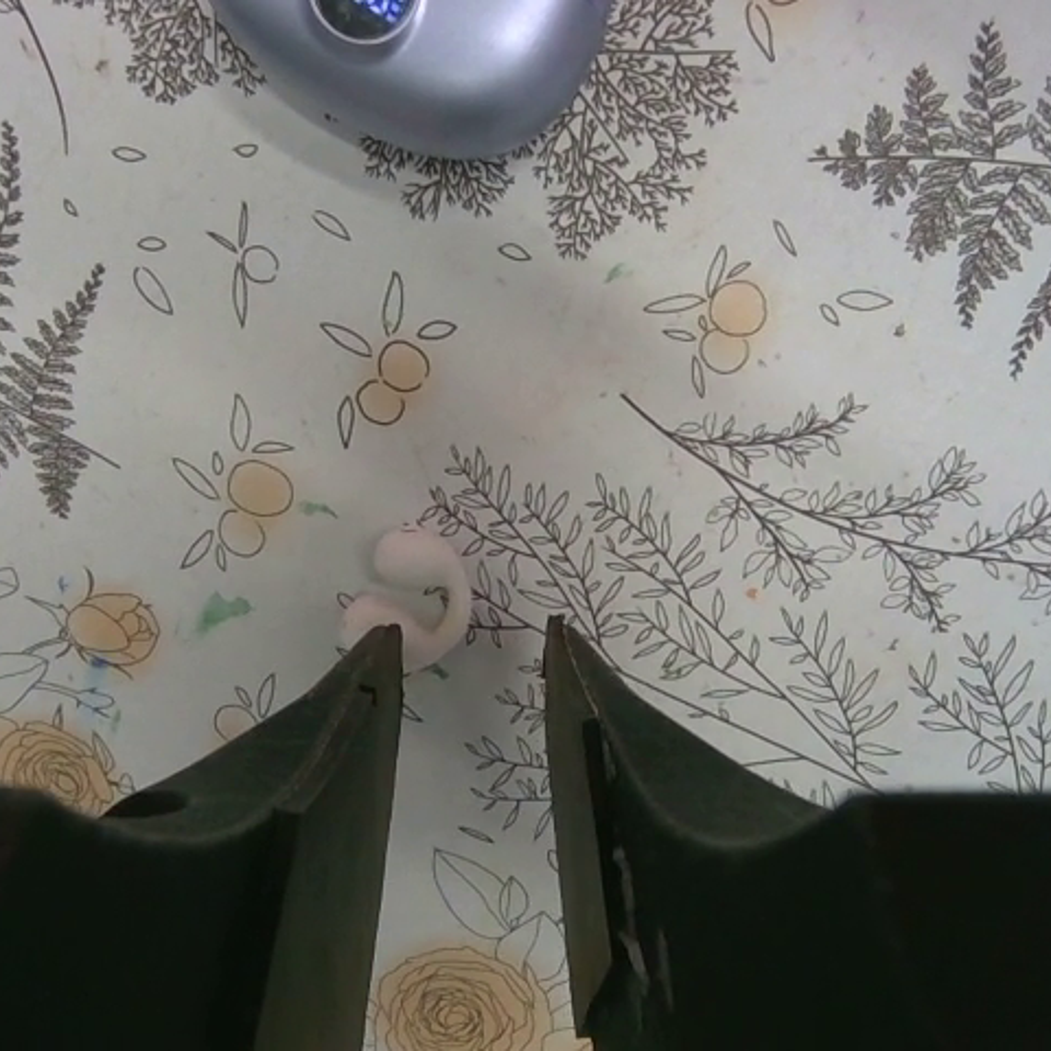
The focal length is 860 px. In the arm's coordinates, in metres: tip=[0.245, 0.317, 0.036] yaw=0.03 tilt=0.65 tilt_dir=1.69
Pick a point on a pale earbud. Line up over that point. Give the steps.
Pale earbud: pixel (414, 559)
Going straight down, the gripper lands at: (481, 609)
Offset right in the image ≈ -0.013 m
Offset up in the image ≈ 0.010 m
Image right, in the arm's axes = (cos(yaw), sin(yaw)) = (cos(0.03), sin(0.03)) = (1.000, 0.030)
Image up, in the arm's axes = (-sin(yaw), cos(yaw)) = (-0.030, 1.000)
Move = offset right · image right + offset up · image up = -0.013 · (1.000, 0.030) + 0.010 · (-0.030, 1.000) = (-0.013, 0.010) m
Goal = tip + move = (0.245, 0.317) + (-0.013, 0.010) = (0.232, 0.327) m
Distance to move = √((-0.013)² + 0.010²) = 0.016 m
Lined up already (within 0.02 m)? 0.016 < 0.02, so yes
